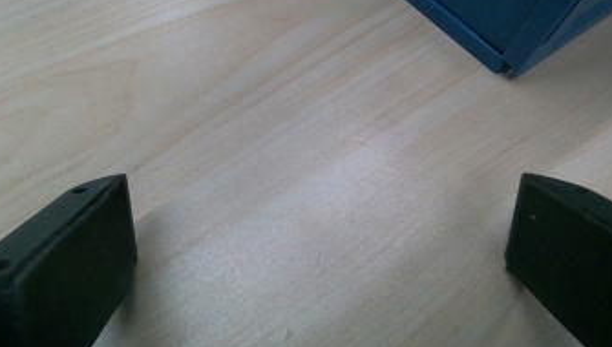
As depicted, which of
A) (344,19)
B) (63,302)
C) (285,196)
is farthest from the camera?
(344,19)

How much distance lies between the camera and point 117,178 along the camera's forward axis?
8.0cm

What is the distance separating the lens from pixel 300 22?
137 mm

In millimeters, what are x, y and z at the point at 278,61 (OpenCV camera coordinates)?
(-9, -37, 129)

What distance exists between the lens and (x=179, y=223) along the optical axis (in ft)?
0.340

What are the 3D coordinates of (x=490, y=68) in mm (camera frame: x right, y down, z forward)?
(59, -34, 131)

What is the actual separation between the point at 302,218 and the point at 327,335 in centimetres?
2.9

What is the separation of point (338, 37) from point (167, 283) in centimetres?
9.4

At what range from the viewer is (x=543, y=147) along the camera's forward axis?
0.120 metres

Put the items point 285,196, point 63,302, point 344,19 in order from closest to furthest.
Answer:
point 63,302 < point 285,196 < point 344,19

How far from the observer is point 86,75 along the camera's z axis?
12.3 centimetres

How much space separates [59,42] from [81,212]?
0.093 metres

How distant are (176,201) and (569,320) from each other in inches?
3.57

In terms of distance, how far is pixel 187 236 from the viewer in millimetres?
102

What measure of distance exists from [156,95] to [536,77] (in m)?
0.121

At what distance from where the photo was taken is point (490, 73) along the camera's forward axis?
0.429ft

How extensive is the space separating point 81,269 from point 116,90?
7.5 centimetres

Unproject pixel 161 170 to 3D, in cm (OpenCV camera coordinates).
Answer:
(-4.1, -0.1, 11.0)

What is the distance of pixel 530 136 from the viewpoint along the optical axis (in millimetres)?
121

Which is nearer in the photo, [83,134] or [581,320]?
[581,320]

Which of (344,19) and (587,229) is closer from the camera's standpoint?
(587,229)

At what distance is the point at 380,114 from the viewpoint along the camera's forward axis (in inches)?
4.80

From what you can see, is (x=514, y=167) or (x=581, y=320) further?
(x=514, y=167)
